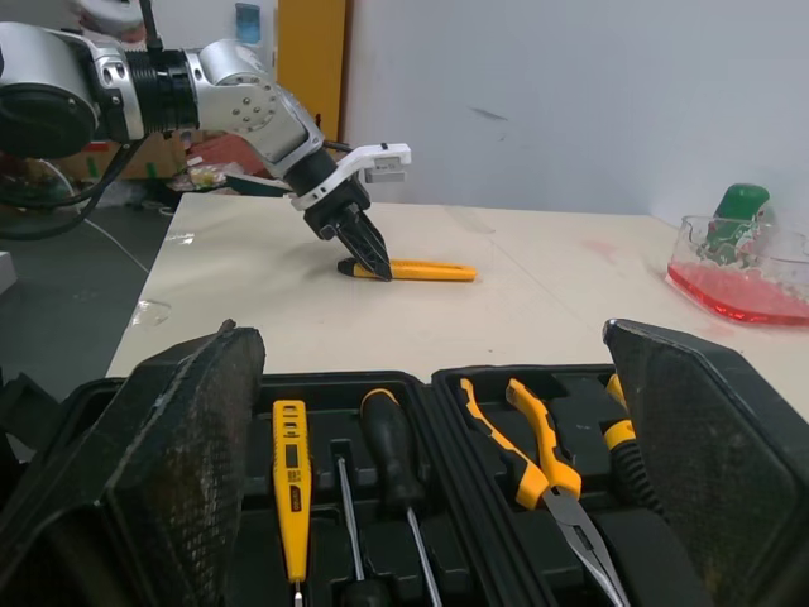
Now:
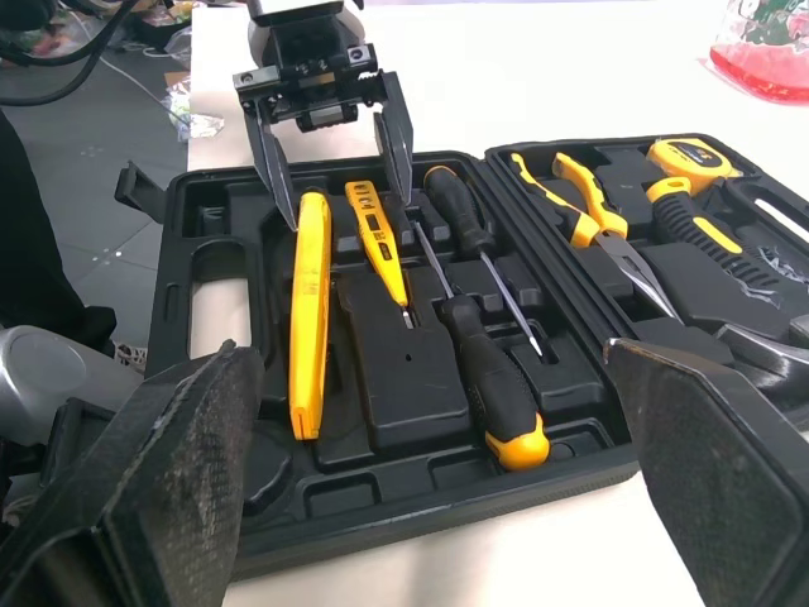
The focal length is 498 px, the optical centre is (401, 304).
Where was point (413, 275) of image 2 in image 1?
[321, 537]
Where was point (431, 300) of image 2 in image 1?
[332, 581]
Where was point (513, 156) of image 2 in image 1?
[462, 381]
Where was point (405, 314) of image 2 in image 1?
[297, 596]
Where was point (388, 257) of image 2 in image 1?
[297, 507]
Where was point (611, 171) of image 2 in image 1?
[567, 405]
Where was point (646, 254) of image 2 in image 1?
[601, 524]
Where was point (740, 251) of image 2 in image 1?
hidden
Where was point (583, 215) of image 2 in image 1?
[530, 465]
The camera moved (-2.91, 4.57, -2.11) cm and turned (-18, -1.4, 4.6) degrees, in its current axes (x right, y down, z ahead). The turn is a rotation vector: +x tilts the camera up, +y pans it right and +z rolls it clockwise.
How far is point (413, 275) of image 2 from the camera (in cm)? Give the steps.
In image 1: (321, 537)
Lens distortion: small
Corrected for the turn = (321, 537) rotated by (18, 1.4, -4.6) degrees = (351, 370)
Parallax in y = 370 - 275 = 95 px
Pixels from centre = 370 - 304 = 66 px
Depth = (focal length * move down - pixels from centre * move ahead) / parallax = (498 * 4.57 - 66 * (-2.11)) / 95 = (2275.86 - (-139.26)) / 95 = 2415.12 / 95 = 25.4 cm
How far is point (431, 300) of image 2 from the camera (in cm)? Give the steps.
In image 1: (332, 581)
Lens distortion: small
Corrected for the turn = (332, 581) rotated by (18, 1.4, -4.6) degrees = (365, 405)
Parallax in y = 405 - 300 = 105 px
Pixels from centre = 405 - 304 = 101 px
Depth = (focal length * move down - pixels from centre * move ahead) / parallax = (498 * 4.57 - 101 * (-2.11)) / 105 = (2275.86 - (-213.11)) / 105 = 2488.97 / 105 = 23.7 cm
